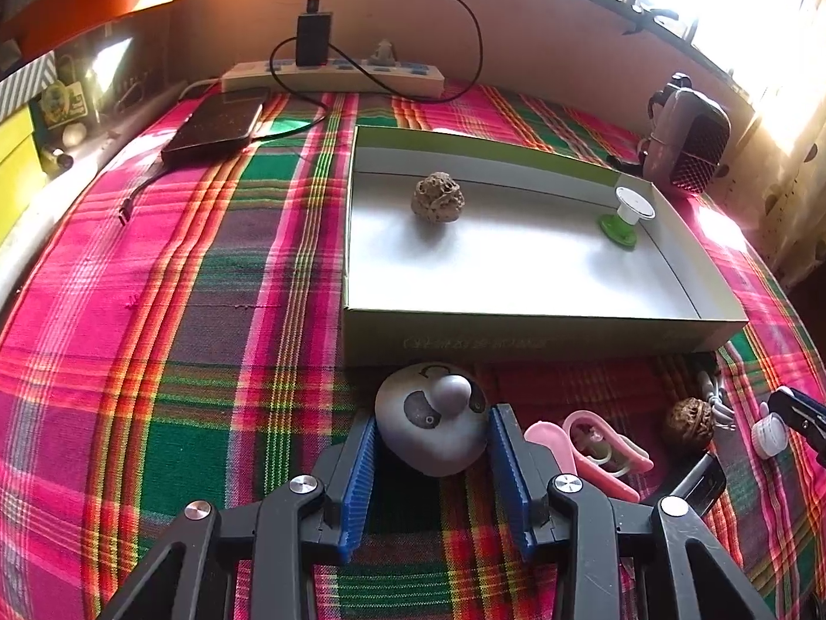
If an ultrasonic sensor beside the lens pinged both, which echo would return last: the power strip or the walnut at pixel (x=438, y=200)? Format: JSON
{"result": "the power strip"}
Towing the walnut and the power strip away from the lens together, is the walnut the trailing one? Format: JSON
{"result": "yes"}
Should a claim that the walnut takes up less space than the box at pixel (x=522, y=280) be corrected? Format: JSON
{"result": "no"}
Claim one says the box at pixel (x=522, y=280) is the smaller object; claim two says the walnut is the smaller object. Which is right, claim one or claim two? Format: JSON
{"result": "claim two"}
